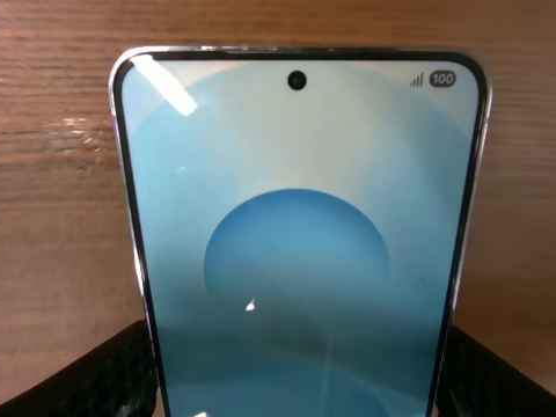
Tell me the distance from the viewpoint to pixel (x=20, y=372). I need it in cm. About 15.7 cm from the camera.
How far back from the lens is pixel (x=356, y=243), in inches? 3.3 in, roughly.
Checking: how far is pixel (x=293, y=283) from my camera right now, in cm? Depth: 8.7 cm.
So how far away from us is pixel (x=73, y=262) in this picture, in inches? 5.6 in from the camera.
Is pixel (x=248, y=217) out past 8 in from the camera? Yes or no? No.
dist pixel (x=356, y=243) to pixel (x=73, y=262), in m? 0.110 m or so.
